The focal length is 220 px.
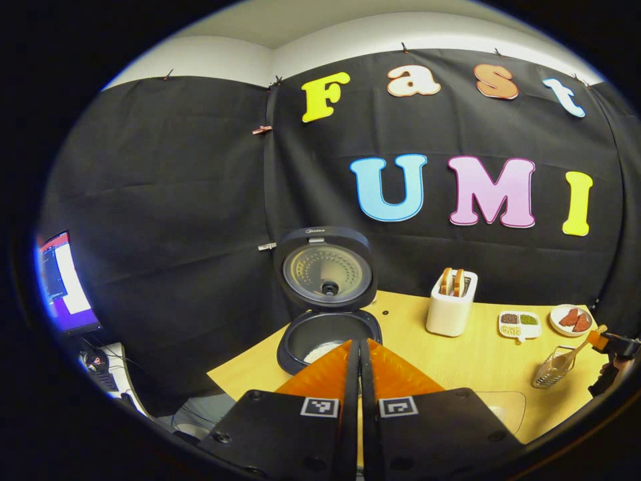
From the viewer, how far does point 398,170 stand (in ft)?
2.608

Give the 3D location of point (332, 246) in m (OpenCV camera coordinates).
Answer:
(0.023, 0.015, 0.431)

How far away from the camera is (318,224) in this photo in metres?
1.075

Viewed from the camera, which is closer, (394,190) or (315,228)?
(315,228)

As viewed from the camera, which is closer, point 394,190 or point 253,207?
point 394,190

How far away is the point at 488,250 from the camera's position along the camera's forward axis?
64.9 cm

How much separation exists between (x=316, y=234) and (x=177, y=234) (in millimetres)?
739

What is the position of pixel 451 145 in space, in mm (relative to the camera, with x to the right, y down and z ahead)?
(490, -432, 645)

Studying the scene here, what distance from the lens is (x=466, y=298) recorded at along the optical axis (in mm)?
463

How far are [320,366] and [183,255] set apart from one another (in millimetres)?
938

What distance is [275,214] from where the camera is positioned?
1.174 meters

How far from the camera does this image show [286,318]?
4.031 ft

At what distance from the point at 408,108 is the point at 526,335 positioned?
1068 mm

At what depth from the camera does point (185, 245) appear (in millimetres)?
824

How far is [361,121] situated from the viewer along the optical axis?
32.35 inches

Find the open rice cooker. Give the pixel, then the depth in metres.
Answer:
[328, 331], 0.509 metres

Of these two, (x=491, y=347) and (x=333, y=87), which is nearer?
(x=491, y=347)

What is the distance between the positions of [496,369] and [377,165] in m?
0.943
